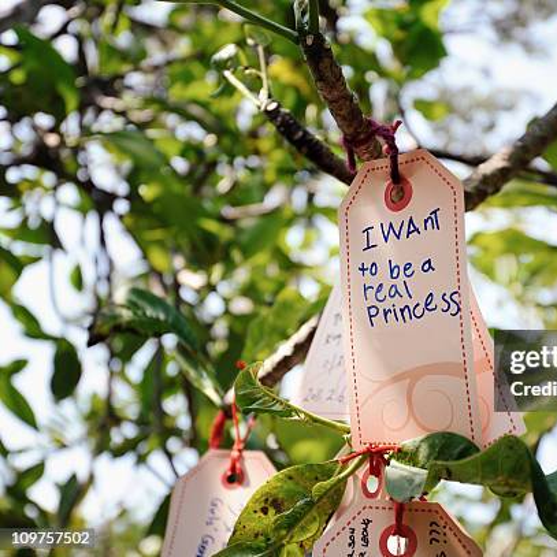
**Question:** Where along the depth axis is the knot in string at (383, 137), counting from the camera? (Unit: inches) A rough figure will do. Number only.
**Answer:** 23

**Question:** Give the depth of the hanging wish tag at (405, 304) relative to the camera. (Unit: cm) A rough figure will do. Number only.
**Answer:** 57

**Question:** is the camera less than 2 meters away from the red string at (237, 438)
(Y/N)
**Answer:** Y

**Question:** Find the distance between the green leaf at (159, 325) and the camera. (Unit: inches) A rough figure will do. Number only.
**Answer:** 29

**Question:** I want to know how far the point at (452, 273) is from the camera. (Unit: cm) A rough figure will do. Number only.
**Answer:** 56

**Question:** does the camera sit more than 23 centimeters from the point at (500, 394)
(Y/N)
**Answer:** Y

